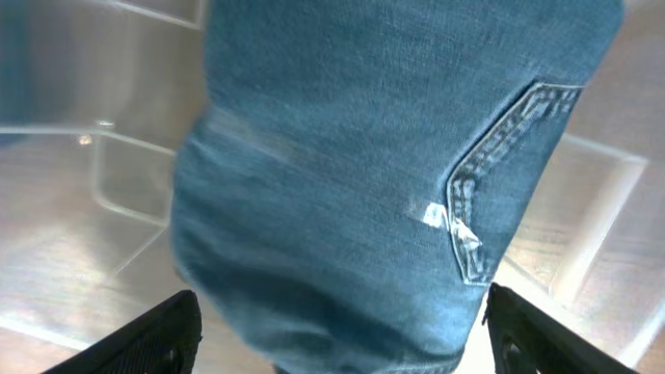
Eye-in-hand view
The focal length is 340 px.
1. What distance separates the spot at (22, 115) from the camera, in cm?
~30.9cm
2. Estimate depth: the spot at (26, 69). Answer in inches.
~11.7in
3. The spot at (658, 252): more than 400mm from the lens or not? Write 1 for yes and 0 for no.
0
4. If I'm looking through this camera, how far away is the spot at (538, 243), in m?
~0.285m
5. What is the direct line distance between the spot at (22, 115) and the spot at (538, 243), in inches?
~18.8in
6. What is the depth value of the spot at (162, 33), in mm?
~278mm
